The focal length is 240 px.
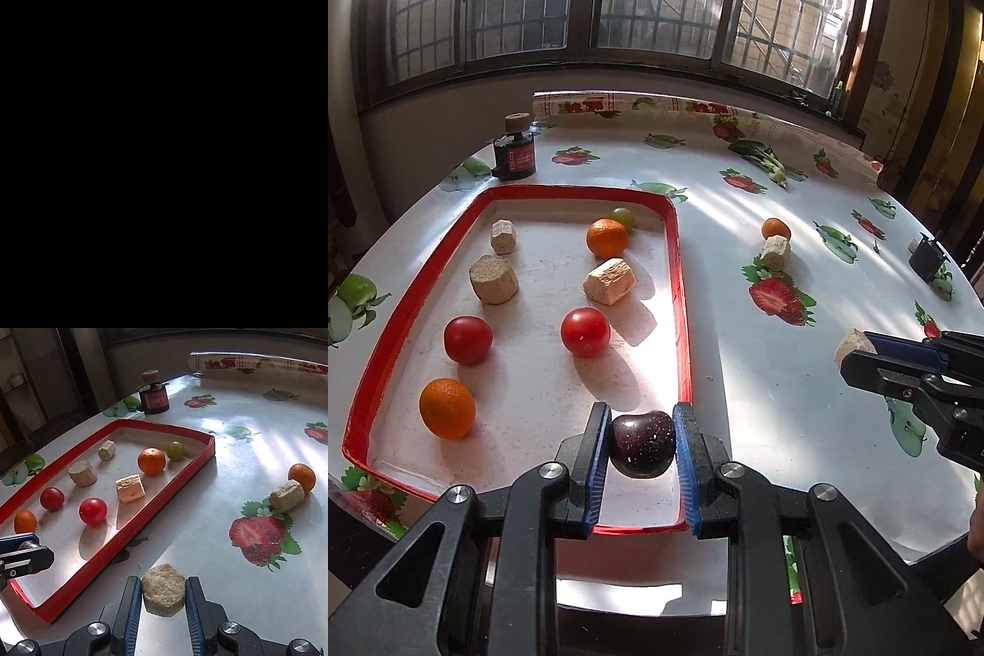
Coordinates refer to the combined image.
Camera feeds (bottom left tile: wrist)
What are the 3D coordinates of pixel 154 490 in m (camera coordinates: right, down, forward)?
(-0.011, -0.002, 0.292)

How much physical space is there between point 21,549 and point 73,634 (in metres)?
0.125

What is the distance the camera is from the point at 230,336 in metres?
1.195

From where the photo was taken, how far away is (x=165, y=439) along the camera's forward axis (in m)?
0.375

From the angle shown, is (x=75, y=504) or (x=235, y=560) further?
(x=75, y=504)

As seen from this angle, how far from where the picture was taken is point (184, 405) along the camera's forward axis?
500 millimetres

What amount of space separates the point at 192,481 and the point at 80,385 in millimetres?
1907

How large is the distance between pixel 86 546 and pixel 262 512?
0.638ft

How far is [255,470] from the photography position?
0.291 metres

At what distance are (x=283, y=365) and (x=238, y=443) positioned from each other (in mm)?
311

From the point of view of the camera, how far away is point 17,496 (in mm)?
310

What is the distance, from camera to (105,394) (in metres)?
1.968

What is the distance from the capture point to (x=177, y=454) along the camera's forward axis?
321 millimetres

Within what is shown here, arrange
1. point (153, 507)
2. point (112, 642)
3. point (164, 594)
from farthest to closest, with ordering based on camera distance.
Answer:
point (153, 507) > point (164, 594) > point (112, 642)

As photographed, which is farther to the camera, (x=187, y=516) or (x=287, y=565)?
(x=187, y=516)

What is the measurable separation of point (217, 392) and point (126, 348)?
1659mm

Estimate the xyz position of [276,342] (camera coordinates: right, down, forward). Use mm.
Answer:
(620, -867, 1030)

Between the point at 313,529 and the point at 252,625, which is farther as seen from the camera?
the point at 313,529

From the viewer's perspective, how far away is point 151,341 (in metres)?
1.589

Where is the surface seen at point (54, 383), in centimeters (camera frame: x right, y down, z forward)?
(-95.8, -100.1, 179.8)

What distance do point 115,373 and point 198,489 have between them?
213.9 cm

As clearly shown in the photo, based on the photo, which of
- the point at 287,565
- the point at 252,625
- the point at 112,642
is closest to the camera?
the point at 112,642

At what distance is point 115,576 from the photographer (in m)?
0.211
